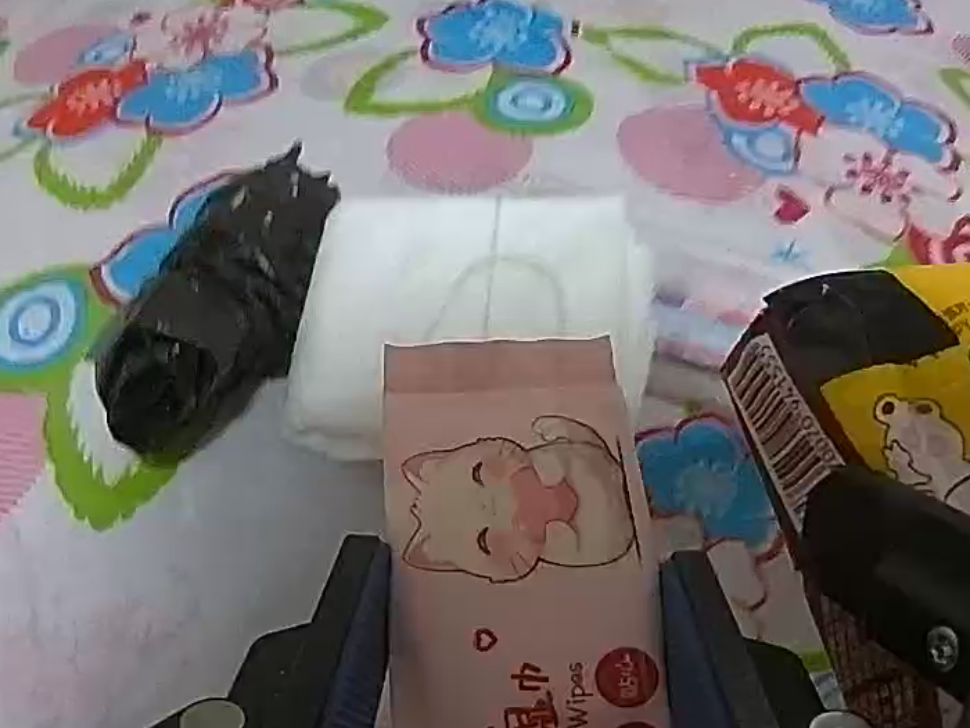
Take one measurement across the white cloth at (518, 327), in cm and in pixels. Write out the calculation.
Real size ≈ 8.8 cm
Edges: (299, 329), (652, 326)
Size in pixels = √((652 - 299)² + (329 - 326)²) = 353 px
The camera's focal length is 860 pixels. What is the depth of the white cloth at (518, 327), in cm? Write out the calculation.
Distance from the camera = focal length × real size / size in pixels = 860 × 8.8 / 353 = 21.4 cm
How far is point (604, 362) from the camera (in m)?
0.143
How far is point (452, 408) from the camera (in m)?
0.135
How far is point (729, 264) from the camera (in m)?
0.254
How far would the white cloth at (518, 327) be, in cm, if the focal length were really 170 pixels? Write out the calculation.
Distance from the camera = focal length × real size / size in pixels = 170 × 8.8 / 353 = 4.2 cm
